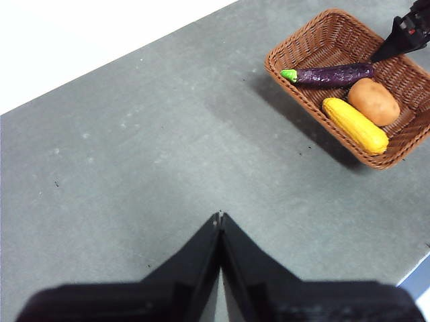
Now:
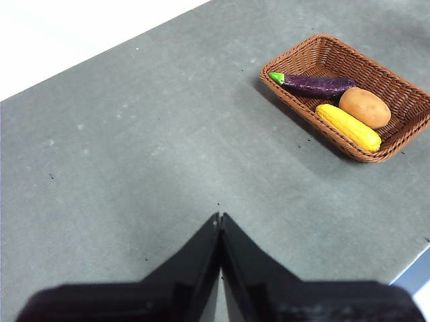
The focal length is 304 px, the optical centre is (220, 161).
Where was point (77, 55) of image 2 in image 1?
[83, 66]
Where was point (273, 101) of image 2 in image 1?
[274, 108]
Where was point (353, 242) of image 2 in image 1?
[355, 248]
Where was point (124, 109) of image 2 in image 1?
[128, 118]
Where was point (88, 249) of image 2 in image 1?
[92, 256]
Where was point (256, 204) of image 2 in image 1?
[258, 210]
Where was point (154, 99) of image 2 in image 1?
[158, 108]
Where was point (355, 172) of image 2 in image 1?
[356, 178]
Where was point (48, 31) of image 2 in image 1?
[54, 43]
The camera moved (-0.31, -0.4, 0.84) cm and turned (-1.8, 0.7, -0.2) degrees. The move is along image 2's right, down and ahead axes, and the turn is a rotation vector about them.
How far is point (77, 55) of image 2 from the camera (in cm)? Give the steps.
Match in image 1: (83, 66)
Lens distortion: small
Without the rotation = (83, 66) rotated by (1.8, -0.7, 0.2) degrees = (77, 54)
Disparity in y = 54 − 55 = -1 px, too small to triangulate
Estimated depth ≈ 75.2 cm
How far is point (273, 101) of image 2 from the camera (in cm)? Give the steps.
Match in image 1: (274, 108)
Lens distortion: small
Without the rotation = (274, 108) rotated by (1.8, -0.7, 0.2) degrees = (271, 98)
Disparity in y = 98 − 101 = -3 px, too small to triangulate
Estimated depth ≈ 64.2 cm
